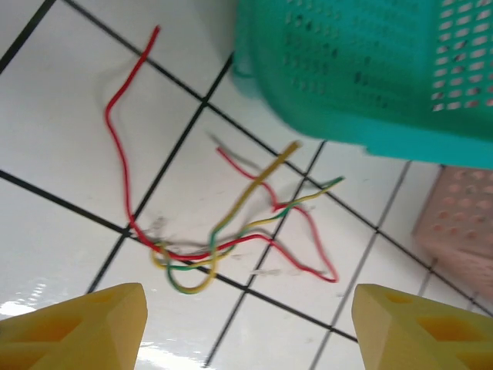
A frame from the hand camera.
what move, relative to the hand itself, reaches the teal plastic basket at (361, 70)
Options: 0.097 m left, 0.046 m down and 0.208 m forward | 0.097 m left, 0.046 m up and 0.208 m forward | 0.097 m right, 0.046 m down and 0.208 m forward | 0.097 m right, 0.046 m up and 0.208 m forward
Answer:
0.097 m right, 0.046 m up and 0.208 m forward
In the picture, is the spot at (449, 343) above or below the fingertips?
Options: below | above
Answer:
below
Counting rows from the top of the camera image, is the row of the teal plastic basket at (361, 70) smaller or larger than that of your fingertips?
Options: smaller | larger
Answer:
smaller
